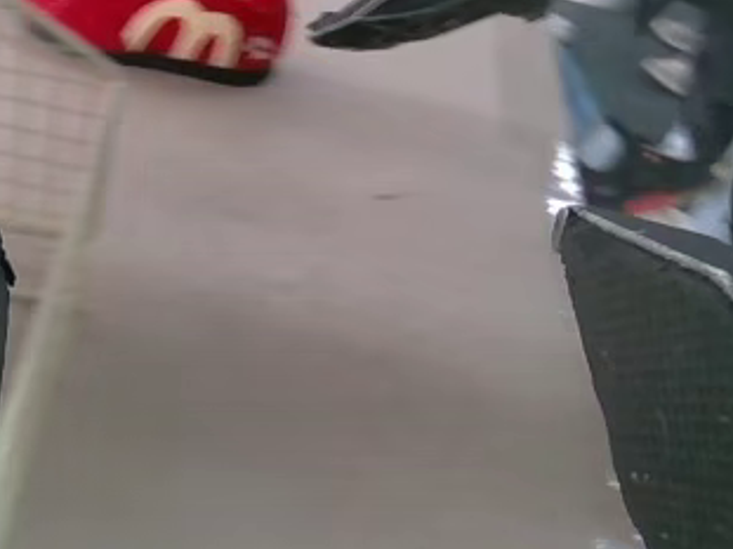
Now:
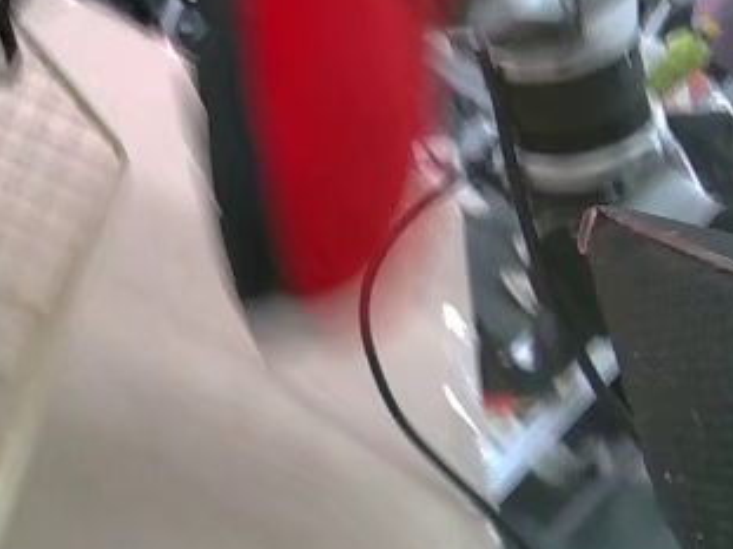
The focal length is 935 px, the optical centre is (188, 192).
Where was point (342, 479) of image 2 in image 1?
[413, 342]
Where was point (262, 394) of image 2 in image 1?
[321, 271]
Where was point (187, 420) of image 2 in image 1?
[242, 314]
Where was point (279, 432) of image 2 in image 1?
[341, 307]
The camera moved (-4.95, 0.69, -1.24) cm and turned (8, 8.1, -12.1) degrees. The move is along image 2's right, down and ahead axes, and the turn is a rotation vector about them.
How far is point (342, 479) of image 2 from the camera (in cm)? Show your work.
Match in image 1: (413, 342)
Lens distortion: small
Without the rotation = (413, 342) rotated by (-8, -8.1, 12.1) degrees = (233, 506)
Shift in x = 233 − 342 = -109 px
Pixels from centre = 233 − 188 = 45 px
Depth = (focal length × move right − pixels from centre × move ahead) / shift = (935 × (-4.95) − 45 × (-1.24)) / (-109) = (-4628.25 − (-55.8)) / (-109) = -4572.45 / (-109) = 41.9 cm
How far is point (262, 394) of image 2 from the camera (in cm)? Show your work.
Match in image 1: (321, 271)
Lens distortion: small
Without the rotation = (321, 271) rotated by (-8, -8.1, 12.1) degrees = (157, 416)
Shift in x = 157 − 262 = -105 px
Pixels from centre = 157 − 188 = -31 px
Depth = (focal length × move right − pixels from centre × move ahead) / shift = (935 × (-4.95) − (-31) × (-1.24)) / (-105) = (-4628.25 − 38.44) / (-105) = -4666.69 / (-105) = 44.4 cm
